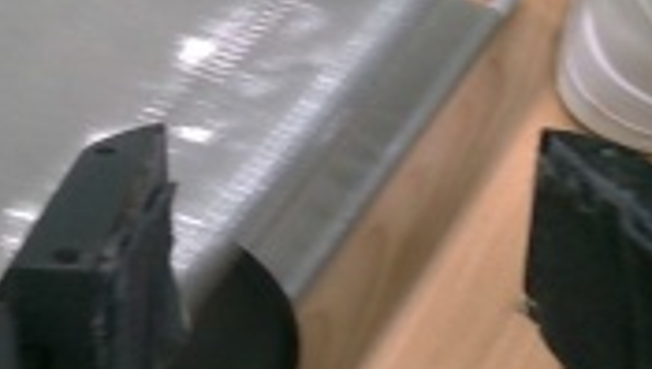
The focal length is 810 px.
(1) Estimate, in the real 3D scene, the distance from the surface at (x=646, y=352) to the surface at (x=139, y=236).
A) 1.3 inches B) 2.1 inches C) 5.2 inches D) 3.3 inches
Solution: B)
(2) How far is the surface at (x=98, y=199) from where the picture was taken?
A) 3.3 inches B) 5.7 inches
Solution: A)
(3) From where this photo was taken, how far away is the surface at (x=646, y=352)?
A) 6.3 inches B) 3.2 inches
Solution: B)
